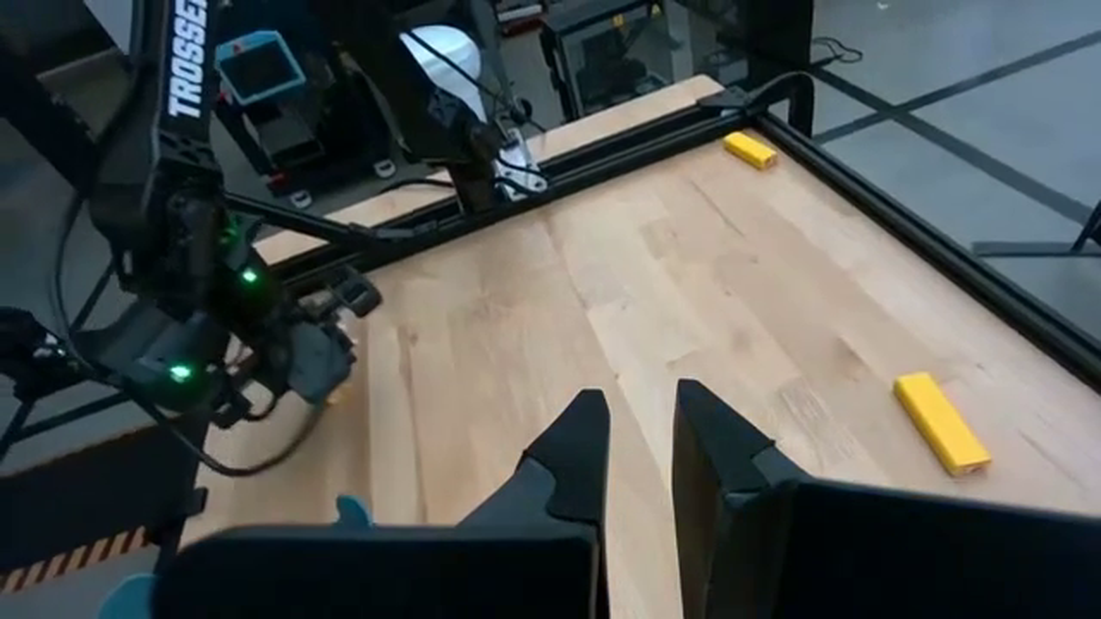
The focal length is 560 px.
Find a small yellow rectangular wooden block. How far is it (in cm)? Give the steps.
Location: (960, 453)
Opposite edges: (904, 375), (973, 469)
Apparent size = sqrt((973 - 904)**2 + (469 - 375)**2) = 117 px
True size ~ 7.6 cm
Depth = focal length * true size / apparent size = 560 * 7.6 / 117 = 36.4 cm
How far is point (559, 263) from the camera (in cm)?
62.9
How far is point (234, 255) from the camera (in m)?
0.406
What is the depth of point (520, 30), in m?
3.364
